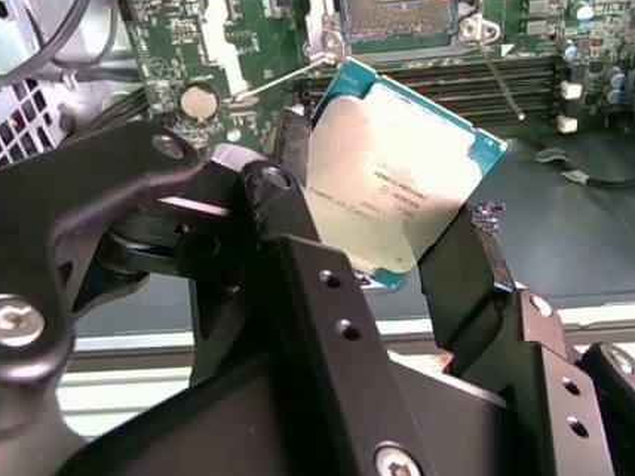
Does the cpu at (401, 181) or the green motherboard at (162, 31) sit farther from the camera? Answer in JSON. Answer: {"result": "green motherboard"}
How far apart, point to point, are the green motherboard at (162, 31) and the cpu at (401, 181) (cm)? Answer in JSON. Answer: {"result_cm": 21.6}
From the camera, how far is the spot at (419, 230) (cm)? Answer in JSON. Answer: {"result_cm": 14.9}
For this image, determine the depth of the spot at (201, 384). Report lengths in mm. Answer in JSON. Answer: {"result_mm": 73}
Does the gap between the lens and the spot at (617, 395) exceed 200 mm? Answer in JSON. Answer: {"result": false}
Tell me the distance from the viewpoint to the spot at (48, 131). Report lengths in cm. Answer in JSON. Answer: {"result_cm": 34.2}
